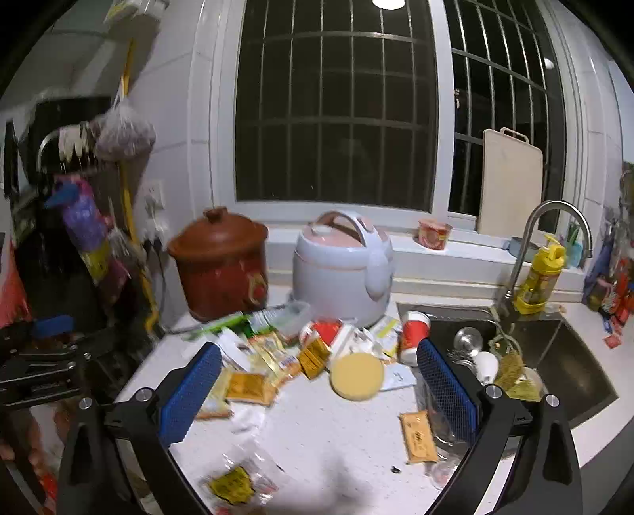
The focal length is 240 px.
Pixel (501, 203) has a depth from the camera of 614 mm.
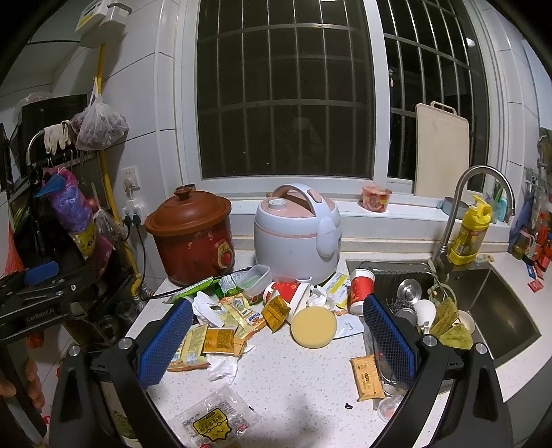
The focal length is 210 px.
Pixel (393, 81) has a depth from the camera of 602 mm.
